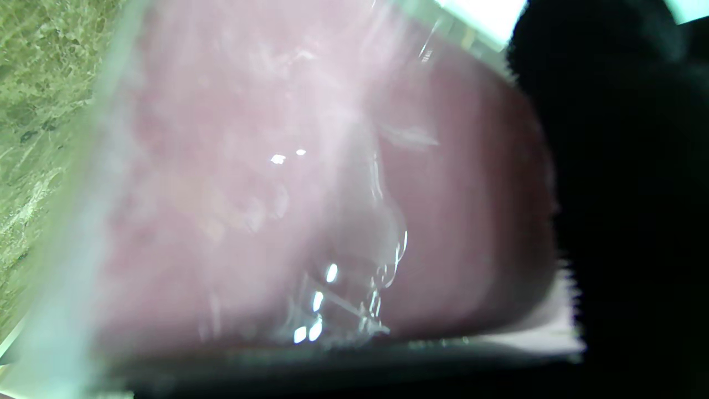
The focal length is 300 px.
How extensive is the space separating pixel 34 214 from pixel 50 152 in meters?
0.07

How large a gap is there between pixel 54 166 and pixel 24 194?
3.1 centimetres

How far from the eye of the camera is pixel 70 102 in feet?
0.77

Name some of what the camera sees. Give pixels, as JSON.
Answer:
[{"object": "black glove", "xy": [626, 193]}, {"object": "pink wall", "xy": [309, 193]}]

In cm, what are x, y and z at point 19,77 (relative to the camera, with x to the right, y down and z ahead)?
(-20.4, -7.6, 18.5)

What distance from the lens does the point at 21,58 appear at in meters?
0.18

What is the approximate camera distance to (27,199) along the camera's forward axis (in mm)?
252

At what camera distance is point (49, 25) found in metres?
0.18

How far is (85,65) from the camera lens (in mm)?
227

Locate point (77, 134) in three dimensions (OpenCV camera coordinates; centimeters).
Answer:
(-23.6, -5.6, 26.5)

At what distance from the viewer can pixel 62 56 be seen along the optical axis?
0.21 meters

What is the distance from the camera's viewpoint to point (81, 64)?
22.5 centimetres

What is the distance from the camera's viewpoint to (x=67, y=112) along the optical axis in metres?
0.24
